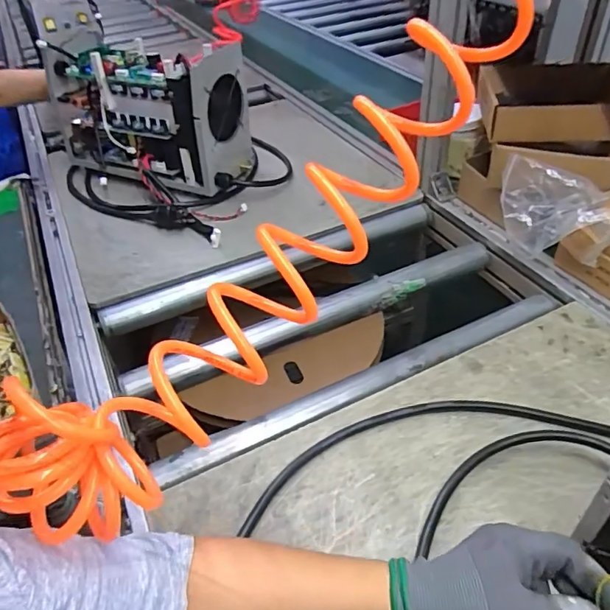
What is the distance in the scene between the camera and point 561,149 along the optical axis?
73.8 centimetres

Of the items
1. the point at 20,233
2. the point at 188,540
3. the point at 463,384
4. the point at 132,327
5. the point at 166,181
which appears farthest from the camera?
the point at 166,181

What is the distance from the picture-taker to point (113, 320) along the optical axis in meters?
0.747

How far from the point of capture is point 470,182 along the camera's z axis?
0.856m

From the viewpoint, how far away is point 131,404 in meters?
0.334

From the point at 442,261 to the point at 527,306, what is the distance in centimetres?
14.6

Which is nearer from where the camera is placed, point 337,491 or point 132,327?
point 337,491

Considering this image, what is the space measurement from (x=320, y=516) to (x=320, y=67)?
1.472m

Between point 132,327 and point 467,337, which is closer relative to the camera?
point 467,337

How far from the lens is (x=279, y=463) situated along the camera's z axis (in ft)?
1.727

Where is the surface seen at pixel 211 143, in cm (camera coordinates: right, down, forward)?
(-16.1, -27.7, 86.9)

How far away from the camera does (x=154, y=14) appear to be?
222.9 cm

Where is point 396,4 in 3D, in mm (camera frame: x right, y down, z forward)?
(379, -1242, 2095)

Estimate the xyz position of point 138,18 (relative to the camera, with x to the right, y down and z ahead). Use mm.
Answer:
(-753, -1300, 2294)

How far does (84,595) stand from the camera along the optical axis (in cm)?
29.3

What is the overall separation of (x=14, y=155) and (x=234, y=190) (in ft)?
2.558

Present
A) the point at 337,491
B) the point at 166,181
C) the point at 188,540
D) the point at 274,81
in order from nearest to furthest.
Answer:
1. the point at 188,540
2. the point at 337,491
3. the point at 166,181
4. the point at 274,81

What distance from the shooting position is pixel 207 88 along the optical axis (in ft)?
2.721

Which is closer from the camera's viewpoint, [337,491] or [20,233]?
[337,491]

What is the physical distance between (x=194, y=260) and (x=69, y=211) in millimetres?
325

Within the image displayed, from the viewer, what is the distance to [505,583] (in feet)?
1.123

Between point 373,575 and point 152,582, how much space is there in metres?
0.155

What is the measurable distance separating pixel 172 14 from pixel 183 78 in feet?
5.063
